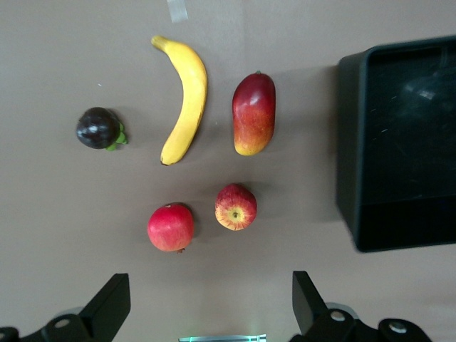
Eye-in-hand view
Input: Is the apple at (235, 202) narrow enough to go between the gripper's fingers at their full opening of 2.9 cm? (Y/N)
Output: N
Input: quick one: in the image, would the apple go down or up to get to the banana?
Output: up
